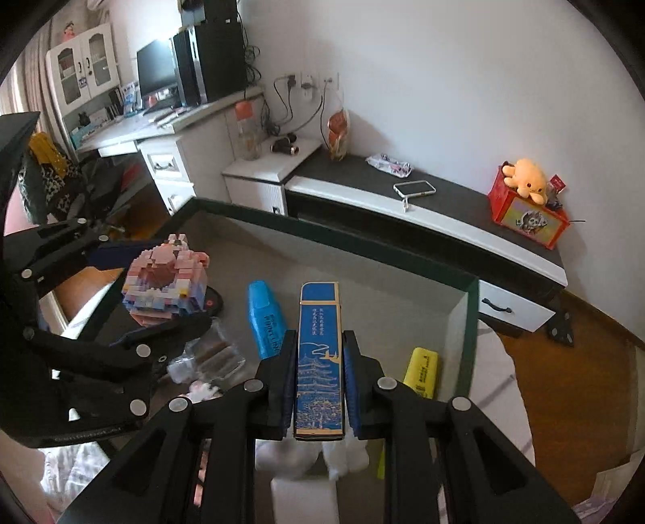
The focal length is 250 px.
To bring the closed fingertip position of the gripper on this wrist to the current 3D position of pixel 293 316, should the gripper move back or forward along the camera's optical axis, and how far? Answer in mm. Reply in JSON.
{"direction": "forward", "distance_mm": 73}

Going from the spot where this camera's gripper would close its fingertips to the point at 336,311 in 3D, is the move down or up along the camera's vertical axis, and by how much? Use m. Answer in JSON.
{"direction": "up", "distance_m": 0.020}

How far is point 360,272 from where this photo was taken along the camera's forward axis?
205mm

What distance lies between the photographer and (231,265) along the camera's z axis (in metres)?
0.23

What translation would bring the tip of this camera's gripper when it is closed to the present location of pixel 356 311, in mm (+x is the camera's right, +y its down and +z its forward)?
(31, -7, 74)

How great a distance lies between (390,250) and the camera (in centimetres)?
17.7

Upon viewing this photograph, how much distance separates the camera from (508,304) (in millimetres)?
759

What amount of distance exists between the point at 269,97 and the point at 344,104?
1.173ft

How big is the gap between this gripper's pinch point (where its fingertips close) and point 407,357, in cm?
8.8

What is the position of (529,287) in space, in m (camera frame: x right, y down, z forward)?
(0.817, 0.044, 0.698)

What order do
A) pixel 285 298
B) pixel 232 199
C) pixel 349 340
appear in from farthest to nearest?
pixel 232 199, pixel 285 298, pixel 349 340

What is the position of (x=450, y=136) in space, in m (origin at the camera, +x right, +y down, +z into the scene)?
(0.519, -0.546, 0.760)

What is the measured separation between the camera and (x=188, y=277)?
11.8 centimetres

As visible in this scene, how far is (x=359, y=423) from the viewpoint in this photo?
61 mm

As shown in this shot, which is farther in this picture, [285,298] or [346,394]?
[285,298]

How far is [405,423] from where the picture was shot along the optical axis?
5.4cm

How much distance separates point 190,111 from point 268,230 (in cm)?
84.3

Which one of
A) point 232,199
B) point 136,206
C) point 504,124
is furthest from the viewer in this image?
point 136,206

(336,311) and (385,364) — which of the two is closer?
(336,311)

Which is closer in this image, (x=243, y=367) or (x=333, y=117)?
(x=243, y=367)

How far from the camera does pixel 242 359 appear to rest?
0.564 feet

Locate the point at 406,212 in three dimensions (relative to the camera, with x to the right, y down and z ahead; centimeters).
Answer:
(28.9, -20.8, 75.9)

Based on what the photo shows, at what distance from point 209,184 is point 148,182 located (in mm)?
1480

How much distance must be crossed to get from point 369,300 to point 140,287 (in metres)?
0.17

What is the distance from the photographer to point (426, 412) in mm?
62

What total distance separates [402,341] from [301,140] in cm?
107.3

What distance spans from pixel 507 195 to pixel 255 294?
2.898 ft
